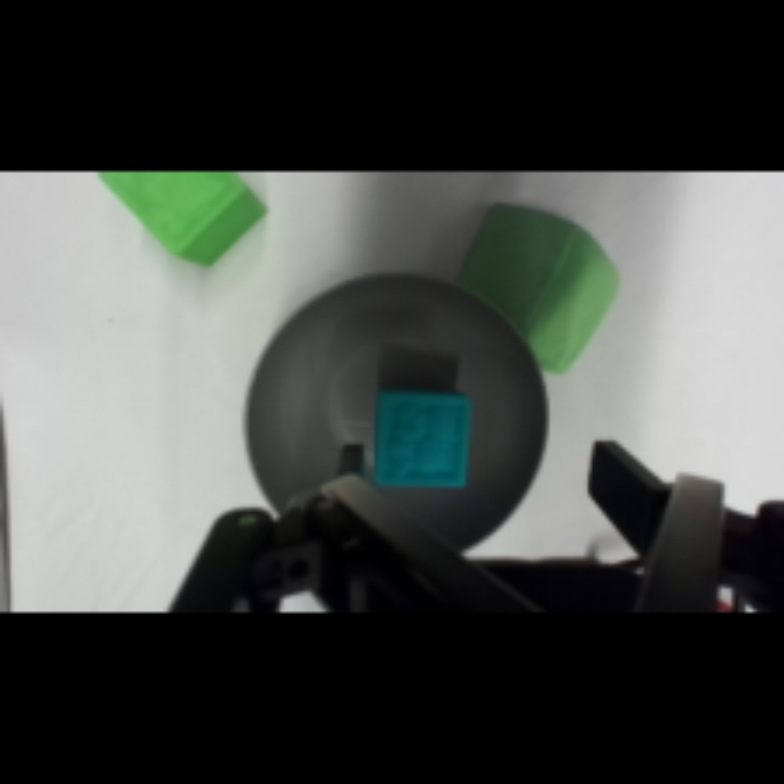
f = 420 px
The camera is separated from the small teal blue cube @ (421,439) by 25 centimeters.
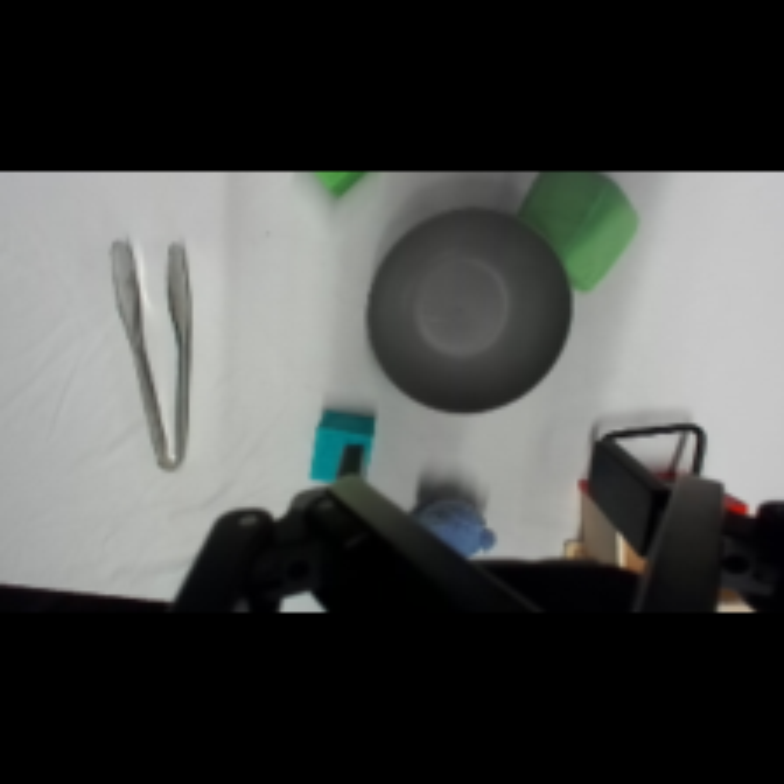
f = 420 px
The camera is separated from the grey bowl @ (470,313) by 42 centimeters.
